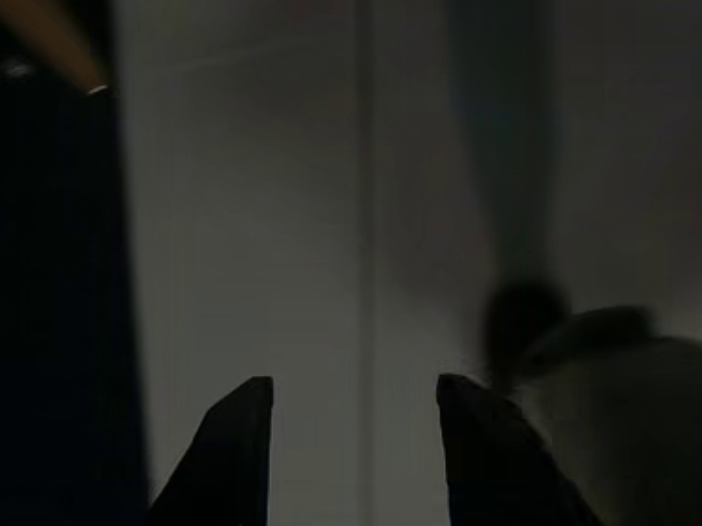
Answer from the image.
the point at [42, 10] depth from viewpoint - 47.2 centimeters
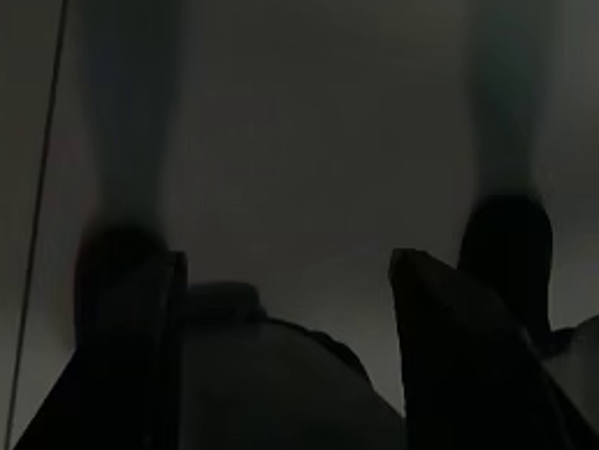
the point at [484, 219] depth from viewpoint - 67.6 centimeters
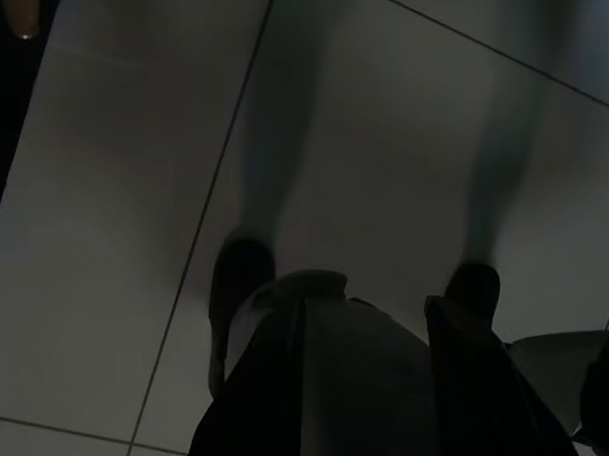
the point at [38, 254] depth from viewpoint - 55.2 centimeters
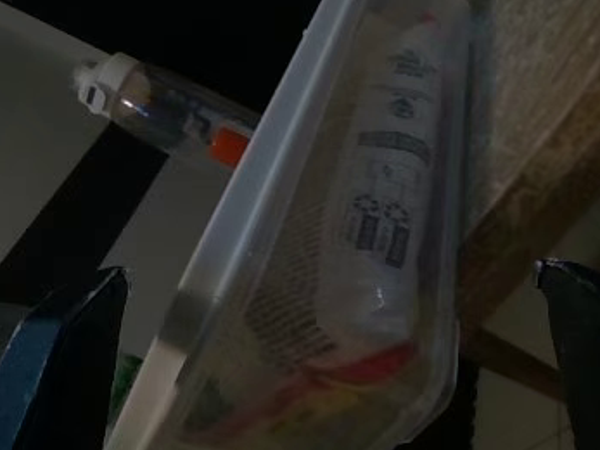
the point at [82, 322] depth from viewpoint - 8.9 centimeters
